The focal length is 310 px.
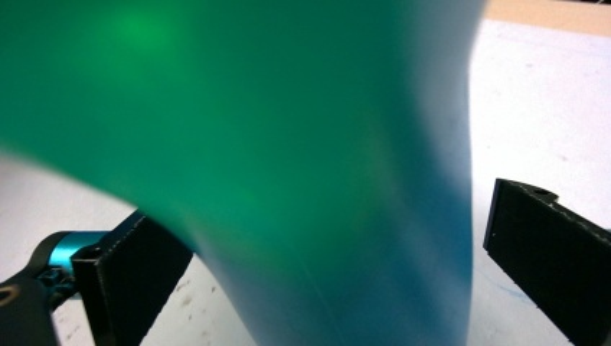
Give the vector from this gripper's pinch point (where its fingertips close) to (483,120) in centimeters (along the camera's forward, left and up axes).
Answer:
(8.2, -10.3, 3.9)

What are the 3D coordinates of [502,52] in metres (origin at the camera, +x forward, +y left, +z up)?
(0.237, -0.150, 0.091)

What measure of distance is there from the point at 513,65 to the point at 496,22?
2.79 inches

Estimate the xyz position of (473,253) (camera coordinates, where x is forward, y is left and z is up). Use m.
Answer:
(0.130, -0.070, -0.034)

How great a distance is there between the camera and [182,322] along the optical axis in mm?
155

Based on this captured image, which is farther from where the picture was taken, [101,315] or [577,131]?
[577,131]

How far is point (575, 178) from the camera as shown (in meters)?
0.152

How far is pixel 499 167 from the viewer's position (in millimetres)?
168

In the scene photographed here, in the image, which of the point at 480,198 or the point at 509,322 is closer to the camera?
the point at 509,322

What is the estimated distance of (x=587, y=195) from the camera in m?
0.145

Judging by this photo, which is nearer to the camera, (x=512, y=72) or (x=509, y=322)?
(x=509, y=322)

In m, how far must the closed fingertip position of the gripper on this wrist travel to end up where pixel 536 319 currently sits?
0.093

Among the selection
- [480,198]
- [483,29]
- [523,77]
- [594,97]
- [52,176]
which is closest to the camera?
[480,198]

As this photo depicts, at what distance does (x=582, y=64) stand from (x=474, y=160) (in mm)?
112

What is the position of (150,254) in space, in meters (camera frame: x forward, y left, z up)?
(0.076, 0.037, -0.020)

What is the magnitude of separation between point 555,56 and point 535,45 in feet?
0.066

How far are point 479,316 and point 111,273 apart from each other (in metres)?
0.129

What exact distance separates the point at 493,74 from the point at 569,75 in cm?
4.3

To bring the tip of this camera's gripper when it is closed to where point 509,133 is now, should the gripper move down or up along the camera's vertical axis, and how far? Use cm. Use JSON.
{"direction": "up", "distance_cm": 2.9}

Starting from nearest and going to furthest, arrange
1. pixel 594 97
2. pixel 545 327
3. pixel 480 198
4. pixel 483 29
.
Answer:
pixel 545 327 < pixel 480 198 < pixel 594 97 < pixel 483 29

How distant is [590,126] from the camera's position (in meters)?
0.171

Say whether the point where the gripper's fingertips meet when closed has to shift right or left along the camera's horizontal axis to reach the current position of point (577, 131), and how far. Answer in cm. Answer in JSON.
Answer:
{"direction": "right", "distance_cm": 14.0}

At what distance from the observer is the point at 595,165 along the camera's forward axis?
0.506ft

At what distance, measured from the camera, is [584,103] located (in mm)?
183

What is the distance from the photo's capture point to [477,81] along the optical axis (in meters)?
0.220

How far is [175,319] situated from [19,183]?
0.864 ft

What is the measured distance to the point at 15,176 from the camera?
315 mm
